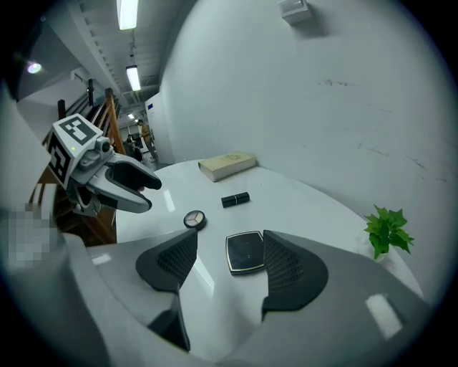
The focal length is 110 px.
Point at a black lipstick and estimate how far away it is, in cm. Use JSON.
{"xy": [235, 199], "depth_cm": 27.2}
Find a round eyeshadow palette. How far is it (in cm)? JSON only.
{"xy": [194, 220], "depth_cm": 22.5}
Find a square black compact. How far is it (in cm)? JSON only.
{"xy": [245, 252], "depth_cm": 15.2}
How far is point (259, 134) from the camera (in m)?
0.422
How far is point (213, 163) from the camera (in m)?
0.431
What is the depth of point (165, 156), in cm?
297.3
